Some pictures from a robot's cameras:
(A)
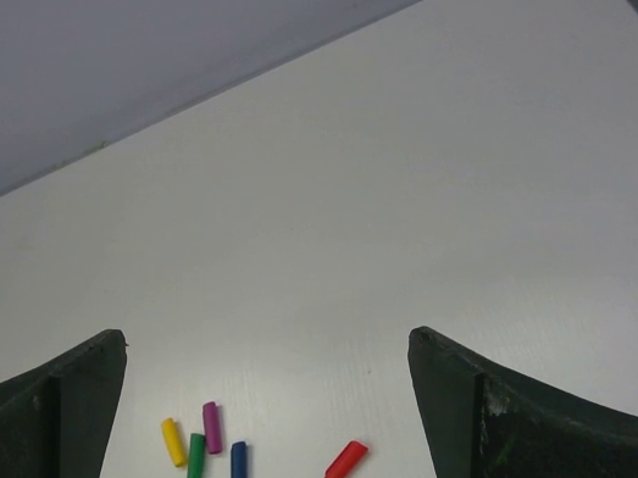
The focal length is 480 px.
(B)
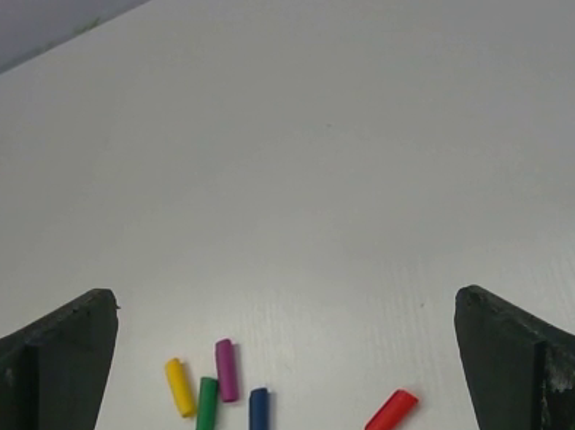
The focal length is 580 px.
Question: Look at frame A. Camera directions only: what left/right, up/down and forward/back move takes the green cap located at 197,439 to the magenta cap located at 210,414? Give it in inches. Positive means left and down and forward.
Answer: [-0.4, -0.8, +0.2]

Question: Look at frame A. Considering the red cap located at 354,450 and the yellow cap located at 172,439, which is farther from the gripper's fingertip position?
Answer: yellow cap

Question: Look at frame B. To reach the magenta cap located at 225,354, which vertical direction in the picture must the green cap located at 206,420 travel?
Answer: up

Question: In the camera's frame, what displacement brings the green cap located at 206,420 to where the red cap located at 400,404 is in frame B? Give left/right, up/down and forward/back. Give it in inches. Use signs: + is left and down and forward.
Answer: [-4.7, -1.0, -2.1]

